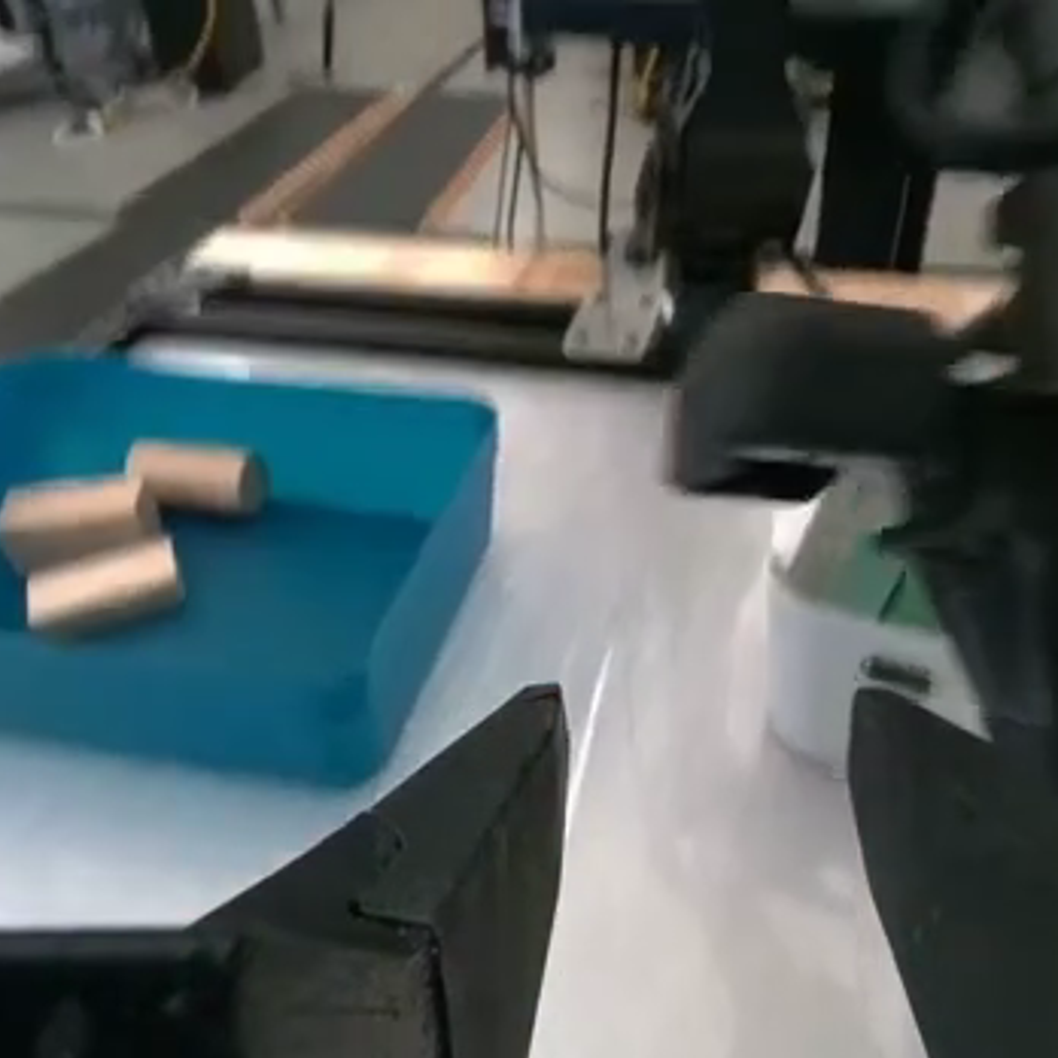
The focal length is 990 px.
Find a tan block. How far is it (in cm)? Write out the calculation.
Location: (117, 588)
Opposite edges: (91, 556), (114, 629)
Apparent size = sqrt((114 - 91)^2 + (629 - 556)^2) = 77 px
Real size: about 3.5 cm
Distance from the camera = focal length * real size / apparent size = 990 * 3.5 / 77 = 45.0 cm
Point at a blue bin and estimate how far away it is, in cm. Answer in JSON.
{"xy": [266, 682], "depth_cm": 32.4}
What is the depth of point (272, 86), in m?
3.894
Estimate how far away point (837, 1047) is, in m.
0.296
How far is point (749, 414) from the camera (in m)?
0.160
